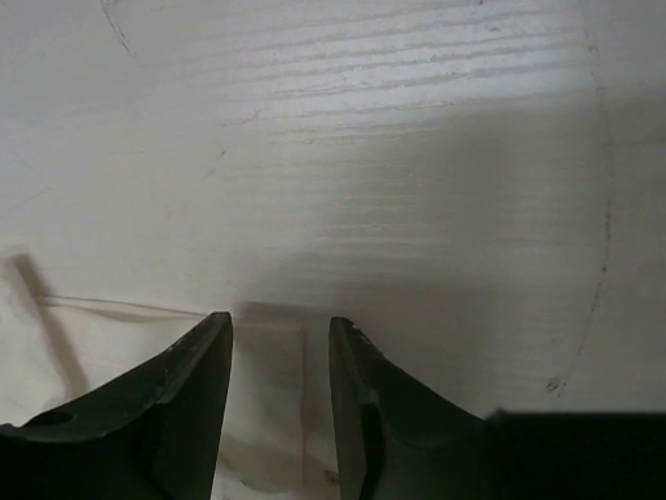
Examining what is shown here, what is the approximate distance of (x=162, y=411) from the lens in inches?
3.07

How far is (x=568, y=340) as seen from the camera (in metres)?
0.14

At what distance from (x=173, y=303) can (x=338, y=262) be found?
0.06m

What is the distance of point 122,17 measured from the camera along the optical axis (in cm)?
14.7

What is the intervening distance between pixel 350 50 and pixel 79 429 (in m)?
0.11

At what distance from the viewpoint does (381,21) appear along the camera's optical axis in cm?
13.3

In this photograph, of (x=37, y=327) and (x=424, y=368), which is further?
(x=37, y=327)

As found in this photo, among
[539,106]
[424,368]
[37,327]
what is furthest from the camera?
[37,327]

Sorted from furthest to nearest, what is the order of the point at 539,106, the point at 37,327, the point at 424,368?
the point at 37,327 > the point at 424,368 > the point at 539,106

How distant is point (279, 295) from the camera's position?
6.15 inches

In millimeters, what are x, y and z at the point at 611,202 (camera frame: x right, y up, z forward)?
(68, 12, 130)

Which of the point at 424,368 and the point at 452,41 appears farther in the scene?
the point at 424,368

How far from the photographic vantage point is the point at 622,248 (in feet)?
0.43

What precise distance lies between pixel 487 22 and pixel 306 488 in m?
0.15

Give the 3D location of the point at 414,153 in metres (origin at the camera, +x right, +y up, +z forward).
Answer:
(0.021, 0.025, 0.138)

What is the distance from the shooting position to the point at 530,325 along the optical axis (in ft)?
0.46

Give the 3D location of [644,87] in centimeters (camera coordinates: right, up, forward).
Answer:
(7.1, 3.7, 12.3)

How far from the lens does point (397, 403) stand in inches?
3.23

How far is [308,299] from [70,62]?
0.10 metres

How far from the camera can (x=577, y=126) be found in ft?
0.42

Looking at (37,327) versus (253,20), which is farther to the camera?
(37,327)

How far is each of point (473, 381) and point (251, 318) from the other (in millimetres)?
69

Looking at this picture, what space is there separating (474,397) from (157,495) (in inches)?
3.97
